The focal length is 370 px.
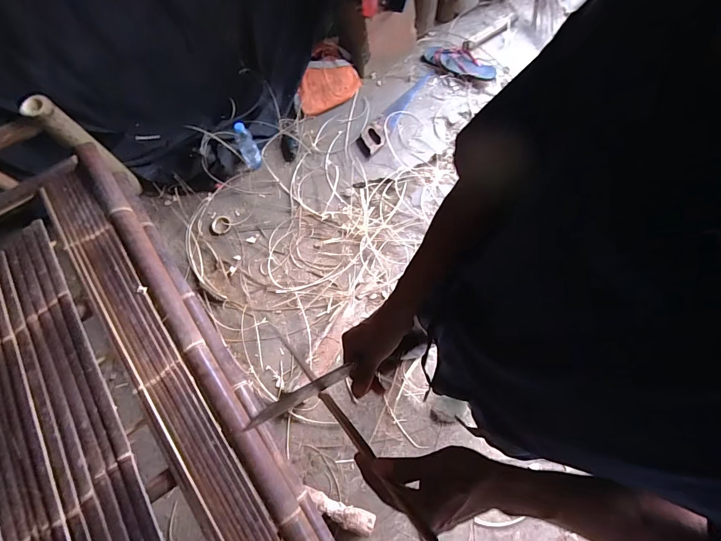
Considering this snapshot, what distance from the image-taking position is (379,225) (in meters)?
1.468

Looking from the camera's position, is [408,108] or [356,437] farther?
[408,108]

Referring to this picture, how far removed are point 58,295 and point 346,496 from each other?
1.058 meters

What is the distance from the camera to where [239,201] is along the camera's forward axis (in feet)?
4.917

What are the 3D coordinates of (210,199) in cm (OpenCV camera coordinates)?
(-60.5, -28.6, 148.4)

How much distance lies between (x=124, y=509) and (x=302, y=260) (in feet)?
2.926

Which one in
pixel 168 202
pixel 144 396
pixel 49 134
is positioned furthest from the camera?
pixel 168 202

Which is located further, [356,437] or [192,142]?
[192,142]

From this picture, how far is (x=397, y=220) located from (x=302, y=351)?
2.052 feet

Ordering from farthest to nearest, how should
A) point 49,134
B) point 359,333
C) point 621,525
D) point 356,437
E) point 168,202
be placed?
1. point 168,202
2. point 49,134
3. point 359,333
4. point 356,437
5. point 621,525

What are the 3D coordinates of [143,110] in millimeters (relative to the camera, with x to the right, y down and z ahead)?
(-857, -635, 1460)

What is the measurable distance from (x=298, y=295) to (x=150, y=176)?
781 millimetres

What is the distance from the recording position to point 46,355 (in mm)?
992

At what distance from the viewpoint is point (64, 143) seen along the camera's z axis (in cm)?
118.1

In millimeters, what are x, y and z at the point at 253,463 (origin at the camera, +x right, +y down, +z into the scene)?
(-277, 500, 954)

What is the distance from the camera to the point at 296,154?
1.557 metres

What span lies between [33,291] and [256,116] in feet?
3.349

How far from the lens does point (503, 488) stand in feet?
1.153

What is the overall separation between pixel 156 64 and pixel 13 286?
0.899 m

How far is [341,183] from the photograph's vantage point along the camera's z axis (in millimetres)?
1517

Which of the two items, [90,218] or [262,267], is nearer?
[90,218]

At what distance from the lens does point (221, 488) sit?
91.9 centimetres

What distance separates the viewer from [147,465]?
1.263m
